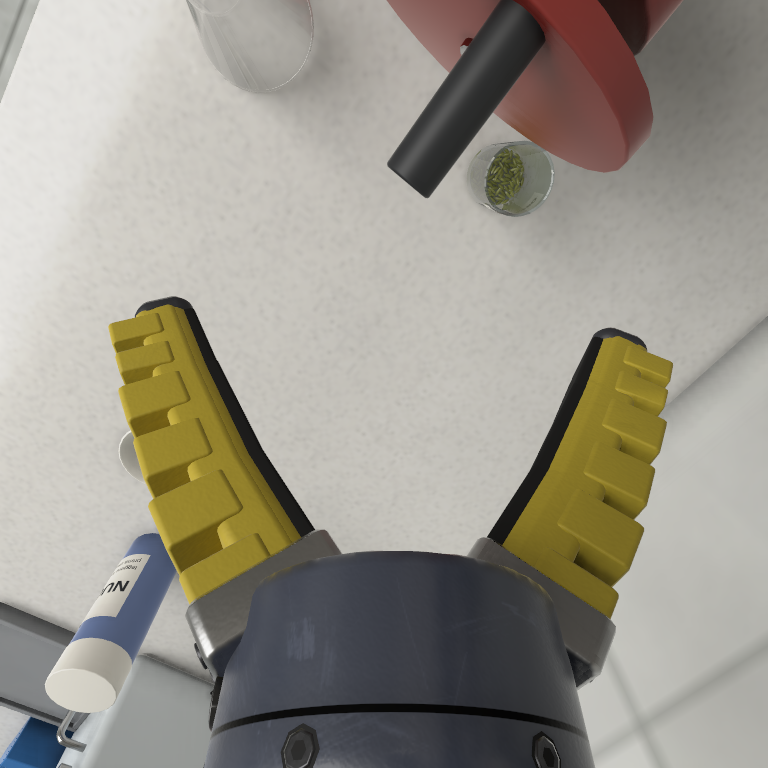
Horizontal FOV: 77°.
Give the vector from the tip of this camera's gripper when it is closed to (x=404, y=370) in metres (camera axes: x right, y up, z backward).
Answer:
(0.017, 0.007, -0.343)

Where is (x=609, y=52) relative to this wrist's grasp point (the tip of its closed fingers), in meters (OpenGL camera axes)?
(0.077, 0.111, -0.048)

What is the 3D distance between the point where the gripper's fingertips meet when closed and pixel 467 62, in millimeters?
126

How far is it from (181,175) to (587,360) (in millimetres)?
382

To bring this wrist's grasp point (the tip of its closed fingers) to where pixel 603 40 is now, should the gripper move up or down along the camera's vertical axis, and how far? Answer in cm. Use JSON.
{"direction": "up", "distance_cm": 11.3}

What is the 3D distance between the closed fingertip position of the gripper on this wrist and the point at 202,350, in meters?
0.04

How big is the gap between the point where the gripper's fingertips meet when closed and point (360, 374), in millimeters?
345

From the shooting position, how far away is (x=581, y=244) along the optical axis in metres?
0.42

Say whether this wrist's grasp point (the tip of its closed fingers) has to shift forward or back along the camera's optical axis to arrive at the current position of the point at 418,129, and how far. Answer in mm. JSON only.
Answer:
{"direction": "forward", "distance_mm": 63}

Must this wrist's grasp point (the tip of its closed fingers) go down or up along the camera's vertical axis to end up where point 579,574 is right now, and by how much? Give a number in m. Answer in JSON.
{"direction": "down", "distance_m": 0.035}

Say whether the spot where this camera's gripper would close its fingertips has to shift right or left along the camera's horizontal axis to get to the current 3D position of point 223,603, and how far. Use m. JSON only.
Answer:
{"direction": "left", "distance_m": 0.024}

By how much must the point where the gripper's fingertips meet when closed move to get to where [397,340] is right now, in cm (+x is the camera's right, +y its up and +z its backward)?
(1.0, 3.5, -33.0)

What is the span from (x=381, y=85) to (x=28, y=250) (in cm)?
32.4

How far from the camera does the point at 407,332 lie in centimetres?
44.9

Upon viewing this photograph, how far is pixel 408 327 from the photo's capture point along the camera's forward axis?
447 millimetres

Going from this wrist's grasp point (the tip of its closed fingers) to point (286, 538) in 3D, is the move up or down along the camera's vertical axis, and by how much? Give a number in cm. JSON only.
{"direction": "down", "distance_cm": 3.0}

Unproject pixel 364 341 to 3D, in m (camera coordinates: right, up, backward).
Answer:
(-0.018, 0.040, -0.452)

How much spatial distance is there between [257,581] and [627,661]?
41.7 centimetres

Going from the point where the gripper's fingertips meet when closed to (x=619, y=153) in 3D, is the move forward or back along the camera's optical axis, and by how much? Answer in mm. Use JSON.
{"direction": "forward", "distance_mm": 96}

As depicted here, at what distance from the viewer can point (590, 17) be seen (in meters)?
0.16
